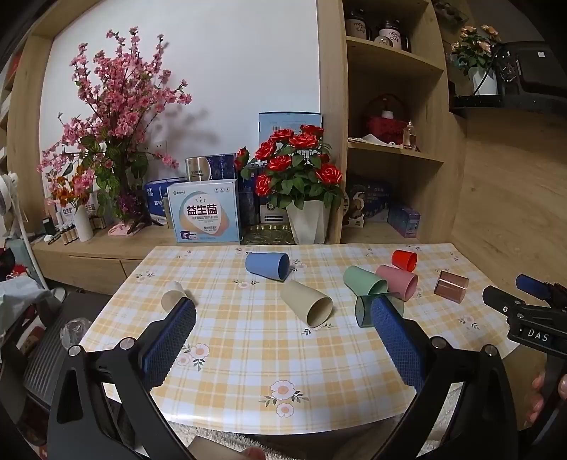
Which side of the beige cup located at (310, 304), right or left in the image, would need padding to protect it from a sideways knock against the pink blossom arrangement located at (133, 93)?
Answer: Left
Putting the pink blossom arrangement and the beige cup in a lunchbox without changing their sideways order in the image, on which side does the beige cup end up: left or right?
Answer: Right
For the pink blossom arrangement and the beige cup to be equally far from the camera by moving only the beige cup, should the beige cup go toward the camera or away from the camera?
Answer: Away from the camera
